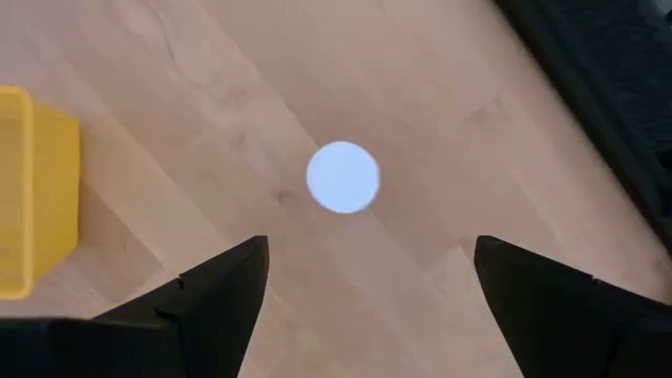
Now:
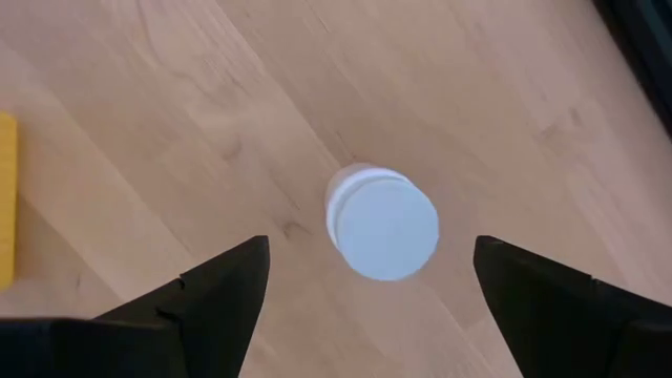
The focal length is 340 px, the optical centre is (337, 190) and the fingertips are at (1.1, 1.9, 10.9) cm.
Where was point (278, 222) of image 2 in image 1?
[274, 192]
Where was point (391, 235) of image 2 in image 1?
[347, 183]
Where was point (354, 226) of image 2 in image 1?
[322, 176]
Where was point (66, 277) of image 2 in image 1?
[115, 244]
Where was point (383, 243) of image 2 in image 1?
[343, 188]
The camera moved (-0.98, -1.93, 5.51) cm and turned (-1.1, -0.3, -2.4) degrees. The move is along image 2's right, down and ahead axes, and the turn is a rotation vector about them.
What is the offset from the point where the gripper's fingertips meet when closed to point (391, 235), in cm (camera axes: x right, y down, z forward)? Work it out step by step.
Same point in image 1: (347, 183)
Lens distortion: small
Without the rotation = (347, 183) rotated by (1.1, 0.3, 2.4) degrees = (349, 177)
Parallax in y = 177 - 235 = -58 px
Pixels from centre = 177 - 190 = -13 px
Depth = (focal length · move down - pixels from centre · move ahead) / parallax = (340 · (-1.93) - (-13) · 5.51) / (-58) = (-656.2 - (-71.63)) / (-58) = -584.57 / (-58) = 10.1 cm
Right of the camera = (x - centre x) · depth / focal length = (391 - 337) · 10.1 / 340 = 1.6 cm
Down from the camera = (y - centre y) · depth / focal length = (235 - 190) · 10.1 / 340 = 1.3 cm
From the fingertips = (right, down, depth) - fingertips = (1.6, 1.3, 10.1) - (1.1, 1.9, 10.9) = (0.5, -0.6, -0.8) cm
Would closing now pinch that exact spot? yes
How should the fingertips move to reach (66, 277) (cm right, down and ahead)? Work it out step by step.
Same point in image 1: (115, 244)
Lens distortion: small
Without the rotation = (115, 244) rotated by (1.1, 0.3, 2.4) degrees = (116, 228)
Parallax in x = 116 - 66 = 50 px
Pixels from centre = 116 - 337 = -221 px
Depth = (focal length · move right - pixels from centre · move ahead) / parallax = (340 · (-0.98) - (-221) · 5.51) / 50 = (-333.2 - (-1217.71)) / 50 = 884.51 / 50 = 17.7 cm
Right of the camera ≈ -14.3 cm
Down from the camera ≈ 4.6 cm
From the fingertips = (right, down, depth) - fingertips = (-14.3, 4.6, 17.7) - (1.1, 1.9, 10.9) = (-15.4, 2.7, 6.8) cm
Would closing now pinch that exact spot? no
